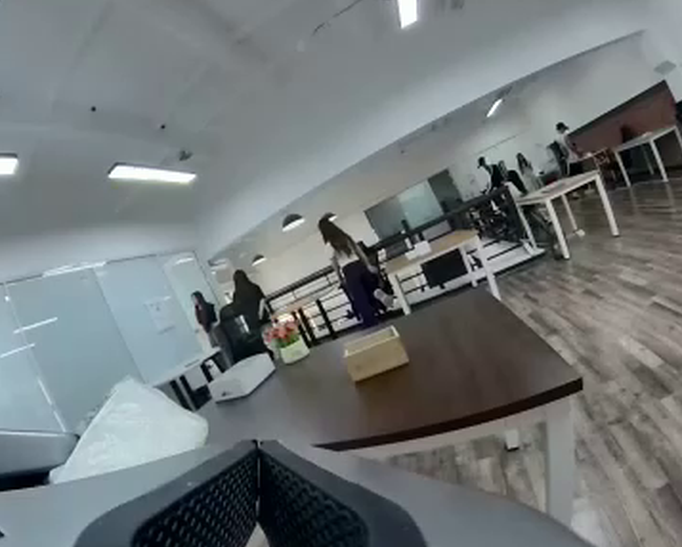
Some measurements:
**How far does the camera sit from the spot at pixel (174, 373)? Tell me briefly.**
Somewhere near 8.6 feet.

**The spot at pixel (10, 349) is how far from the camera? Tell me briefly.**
Roughly 4.7 feet.

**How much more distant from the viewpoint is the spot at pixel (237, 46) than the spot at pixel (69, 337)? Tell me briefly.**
Around 2.3 feet, I think.

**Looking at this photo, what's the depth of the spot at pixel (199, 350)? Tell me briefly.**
Close to 11.6 feet.

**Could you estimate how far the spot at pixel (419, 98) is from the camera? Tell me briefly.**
It's 12.0 feet away.

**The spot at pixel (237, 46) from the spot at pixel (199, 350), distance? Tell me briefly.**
Around 12.8 feet.

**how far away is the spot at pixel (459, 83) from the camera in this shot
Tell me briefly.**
The camera is 11.5 feet from the spot at pixel (459, 83).

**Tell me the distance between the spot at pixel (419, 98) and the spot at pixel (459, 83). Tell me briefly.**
approx 1.9 feet

